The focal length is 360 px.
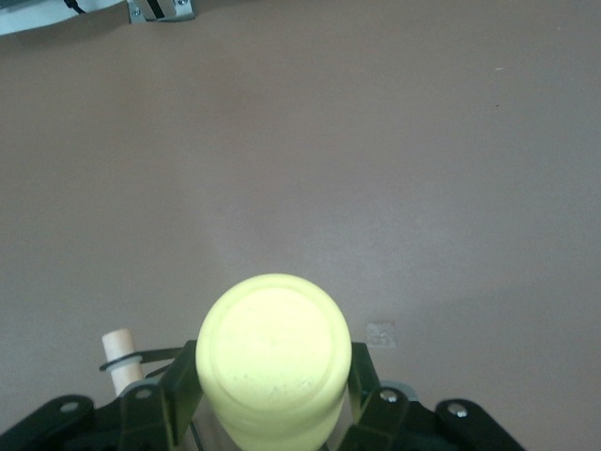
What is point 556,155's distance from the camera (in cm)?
37.9

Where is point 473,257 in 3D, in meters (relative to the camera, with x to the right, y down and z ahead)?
(0.168, 0.030, 0.355)

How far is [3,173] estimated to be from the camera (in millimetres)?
413

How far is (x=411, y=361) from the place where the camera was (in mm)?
332

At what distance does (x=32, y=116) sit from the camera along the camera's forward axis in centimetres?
43.2

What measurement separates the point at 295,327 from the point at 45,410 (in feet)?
0.246

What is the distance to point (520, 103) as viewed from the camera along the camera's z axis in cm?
39.9

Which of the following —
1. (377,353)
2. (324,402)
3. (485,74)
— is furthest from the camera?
(485,74)

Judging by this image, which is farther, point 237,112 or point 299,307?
point 237,112

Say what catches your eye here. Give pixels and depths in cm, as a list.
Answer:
- yellow cup (273,361): 11.7 cm

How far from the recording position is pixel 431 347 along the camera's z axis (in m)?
0.334

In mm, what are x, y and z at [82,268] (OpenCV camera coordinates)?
(-230, 43, 376)

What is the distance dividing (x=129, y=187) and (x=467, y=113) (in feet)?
1.254

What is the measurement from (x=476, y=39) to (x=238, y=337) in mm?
460

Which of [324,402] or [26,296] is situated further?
[26,296]

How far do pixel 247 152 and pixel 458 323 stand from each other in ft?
0.910

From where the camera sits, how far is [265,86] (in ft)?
1.392

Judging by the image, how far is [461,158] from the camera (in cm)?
38.5
